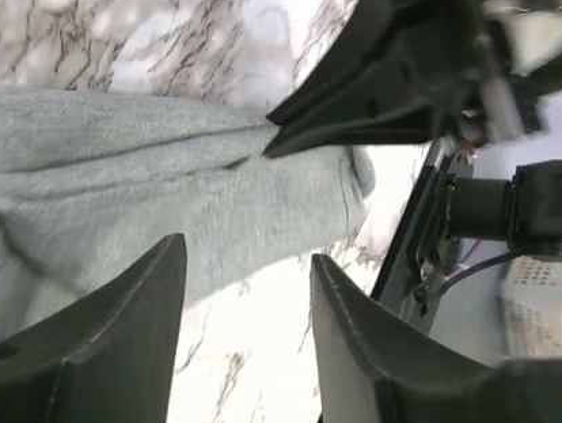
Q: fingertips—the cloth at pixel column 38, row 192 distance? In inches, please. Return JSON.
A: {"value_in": 2.7}
